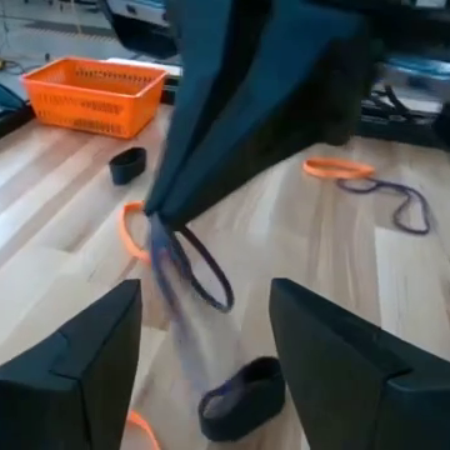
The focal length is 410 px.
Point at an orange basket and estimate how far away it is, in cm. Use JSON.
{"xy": [91, 95], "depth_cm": 45.8}
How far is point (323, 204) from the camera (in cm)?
38.2
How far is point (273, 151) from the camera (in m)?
0.143
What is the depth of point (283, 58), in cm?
12.1
